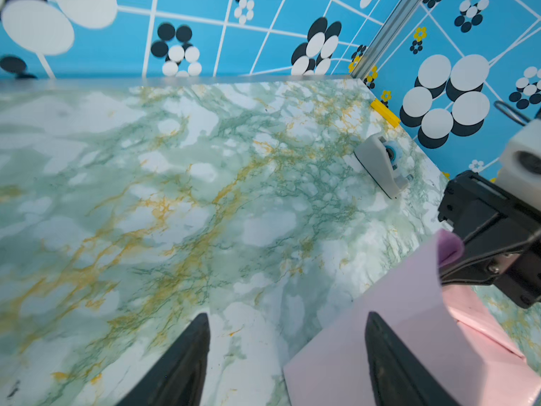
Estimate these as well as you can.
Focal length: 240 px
Operator: Depth ordering question: the point at (74, 100) in front of the point at (383, 266) relative to the camera?
Robot: Yes.
Operator: How distant is the point at (134, 86) from the point at (74, 100) in mm?
Robot: 74 millimetres.
Operator: Compute the depth of the point at (408, 99) in camera coordinates. In mm, please.
Robot: 673 millimetres.
Operator: Which of the point at (295, 375) or the point at (134, 86) is the shorter distance from the camera?
Robot: The point at (295, 375).
